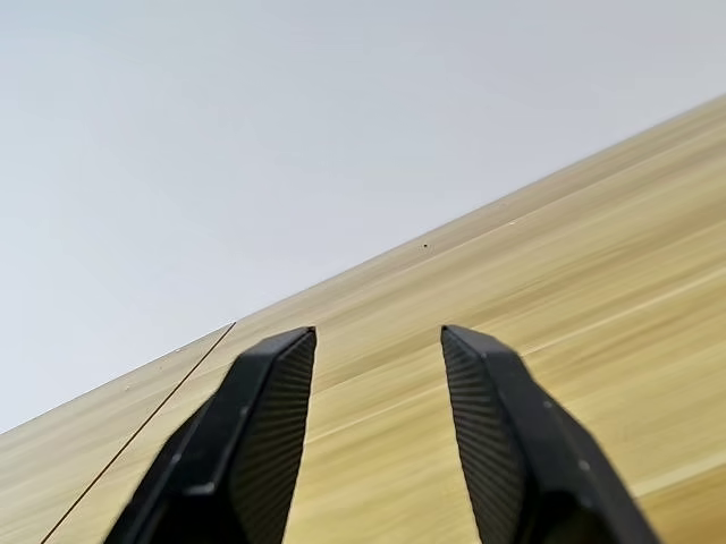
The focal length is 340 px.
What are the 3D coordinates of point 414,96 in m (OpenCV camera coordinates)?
(0.067, -0.289, 0.502)

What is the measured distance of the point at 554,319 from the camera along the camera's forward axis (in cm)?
25.8

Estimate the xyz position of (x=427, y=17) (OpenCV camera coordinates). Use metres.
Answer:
(0.079, -0.373, 0.463)

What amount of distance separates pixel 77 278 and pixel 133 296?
93 mm

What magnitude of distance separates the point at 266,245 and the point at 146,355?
0.326 meters

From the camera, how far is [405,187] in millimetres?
556

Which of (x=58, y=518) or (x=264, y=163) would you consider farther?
(x=264, y=163)

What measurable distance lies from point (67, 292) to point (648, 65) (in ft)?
3.260

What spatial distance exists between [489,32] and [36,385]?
3.277 feet

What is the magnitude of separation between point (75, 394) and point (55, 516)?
474 millimetres

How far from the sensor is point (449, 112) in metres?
0.512

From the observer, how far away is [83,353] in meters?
0.649

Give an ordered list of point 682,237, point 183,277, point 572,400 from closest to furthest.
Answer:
point 572,400
point 682,237
point 183,277

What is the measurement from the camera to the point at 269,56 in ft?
1.570

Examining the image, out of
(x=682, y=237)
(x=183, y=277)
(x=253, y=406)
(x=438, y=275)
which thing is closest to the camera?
(x=253, y=406)

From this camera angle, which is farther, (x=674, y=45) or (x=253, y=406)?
(x=674, y=45)

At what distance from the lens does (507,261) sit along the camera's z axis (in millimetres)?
379

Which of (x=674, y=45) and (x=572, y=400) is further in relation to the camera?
(x=674, y=45)

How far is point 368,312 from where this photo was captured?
0.426 m

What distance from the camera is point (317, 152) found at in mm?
530

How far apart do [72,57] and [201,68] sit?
0.615 ft

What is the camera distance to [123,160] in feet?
1.740

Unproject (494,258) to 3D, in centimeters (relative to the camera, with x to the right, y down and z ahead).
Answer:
(14.6, -4.1, 40.0)
